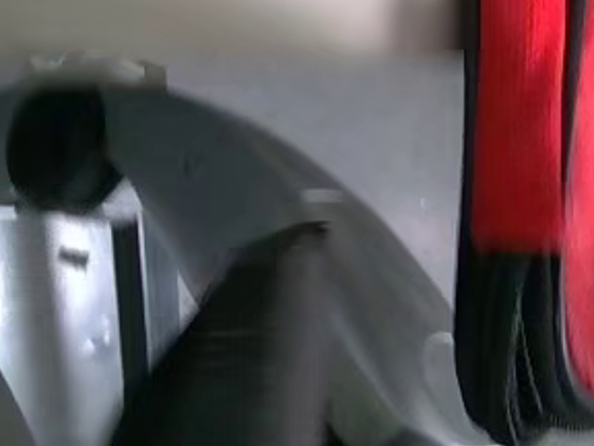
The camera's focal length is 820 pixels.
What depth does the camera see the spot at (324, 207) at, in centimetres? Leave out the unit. 40.7
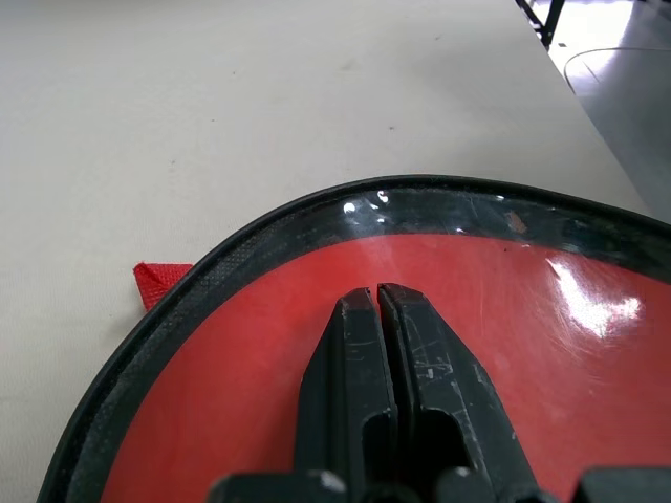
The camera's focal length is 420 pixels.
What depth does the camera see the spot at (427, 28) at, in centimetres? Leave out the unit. 29.0
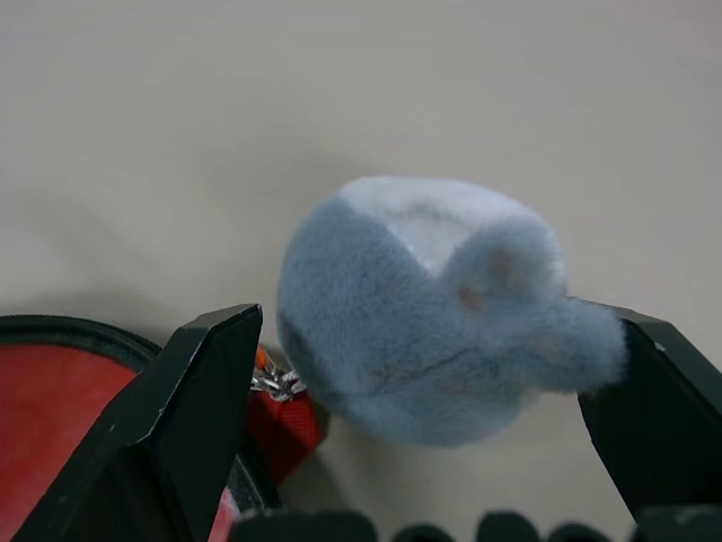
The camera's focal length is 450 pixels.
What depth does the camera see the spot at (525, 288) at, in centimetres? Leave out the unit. 8.0
